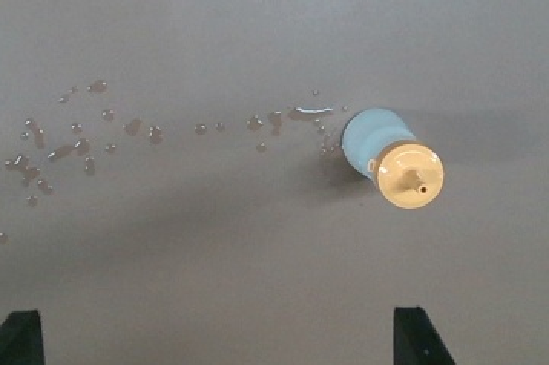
Tell me the sideways distance I'd have to cover to line up with the bottle. (Unit: metres) Tell me briefly. Best guess: 0.120 metres to the right.
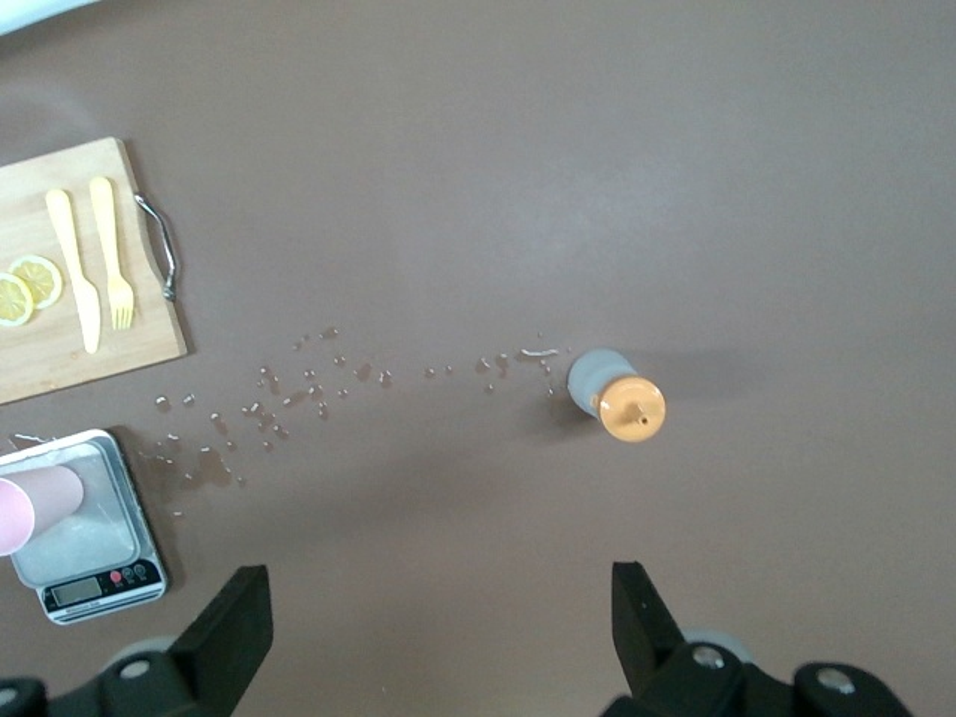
Tell me the sideways distance I'd have to cover to line up with the bottle. (Unit: metres) Tell me briefly. Best guess: 0.117 metres to the right.
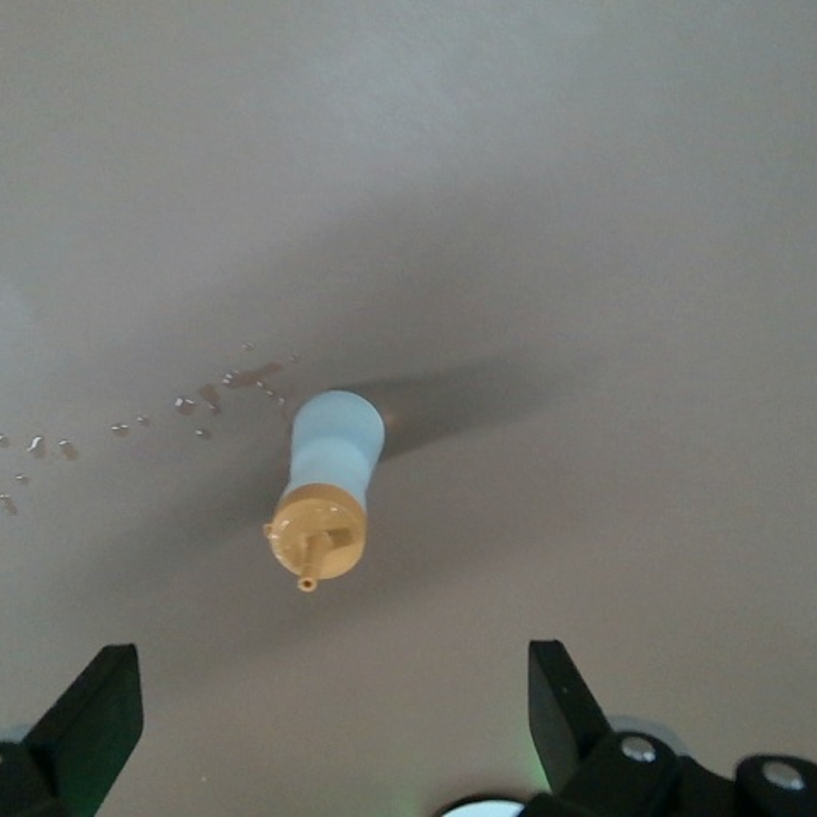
Tell me the sideways distance I'd have to cover to line up with the bottle. (Unit: metres) Tell me briefly. Best guess: 0.022 metres to the left.
